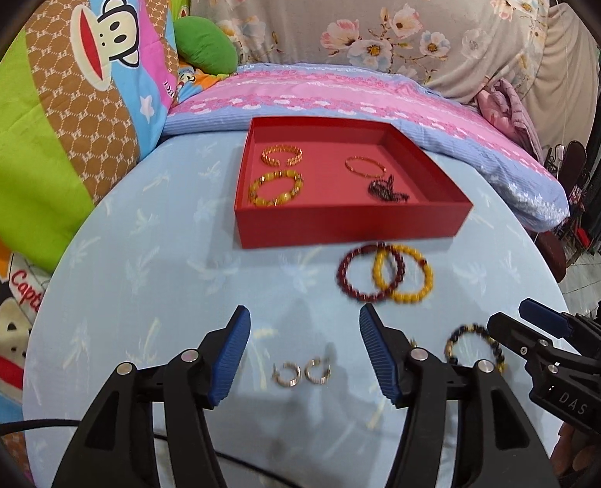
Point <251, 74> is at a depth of 0.742 m.
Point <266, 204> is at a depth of 0.251 m.
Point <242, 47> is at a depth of 0.804 m.
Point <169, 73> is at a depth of 0.410 m.
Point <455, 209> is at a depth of 0.204 m.
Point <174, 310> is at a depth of 0.170 m.
